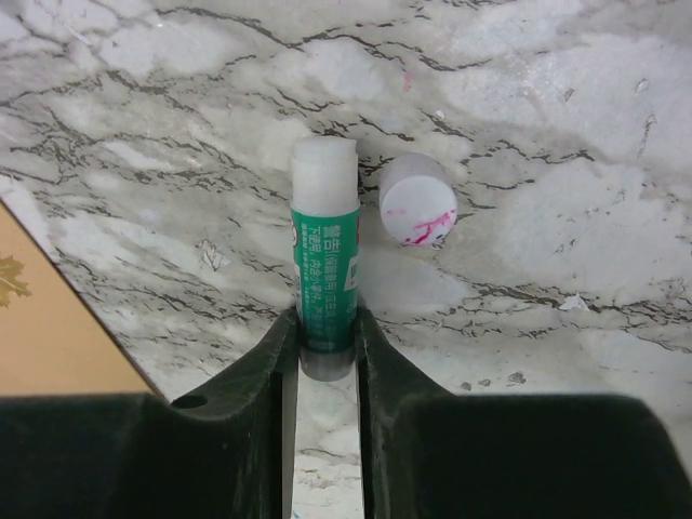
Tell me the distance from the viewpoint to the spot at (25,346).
16.3 centimetres

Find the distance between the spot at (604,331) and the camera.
15.2 centimetres

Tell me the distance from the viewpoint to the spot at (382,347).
10.5 centimetres

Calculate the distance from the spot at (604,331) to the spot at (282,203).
12.3 centimetres

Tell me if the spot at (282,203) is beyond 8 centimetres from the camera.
yes

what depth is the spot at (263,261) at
14.2 centimetres

